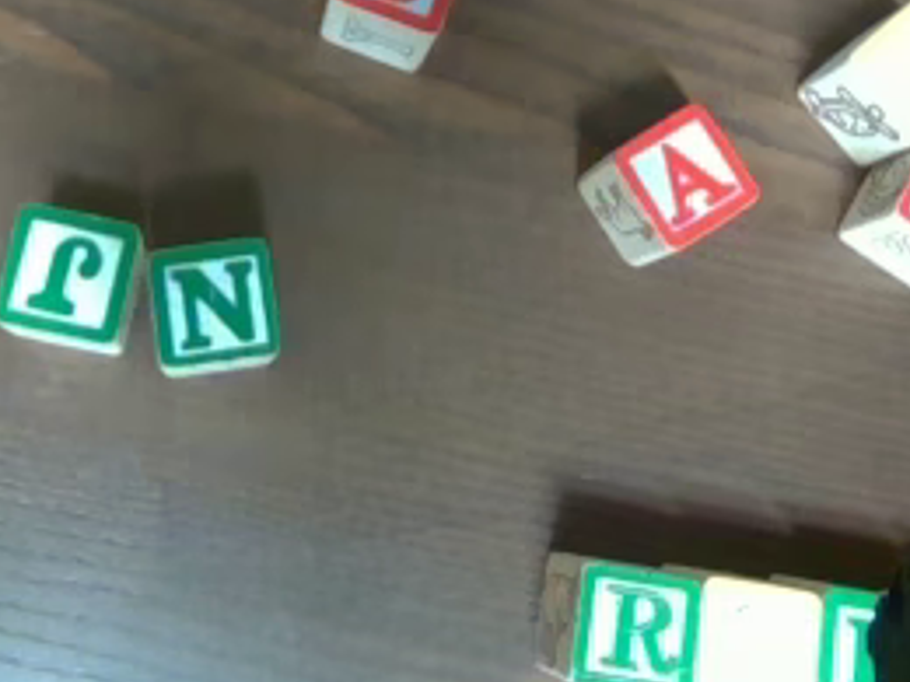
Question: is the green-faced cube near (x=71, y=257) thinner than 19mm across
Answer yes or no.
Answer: No

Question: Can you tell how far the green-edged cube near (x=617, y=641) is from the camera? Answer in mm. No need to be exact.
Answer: 267mm, roughly.

